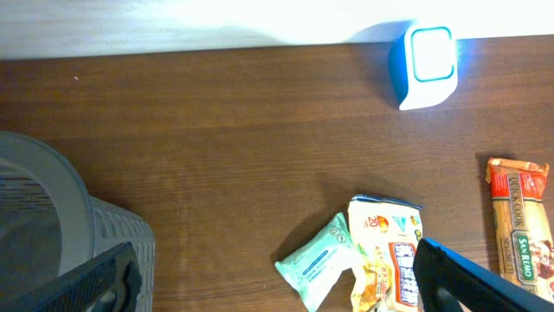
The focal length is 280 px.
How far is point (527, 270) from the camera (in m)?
0.429
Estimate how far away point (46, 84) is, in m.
0.473
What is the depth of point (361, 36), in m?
0.525
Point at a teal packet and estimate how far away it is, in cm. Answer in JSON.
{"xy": [310, 269], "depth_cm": 41.3}
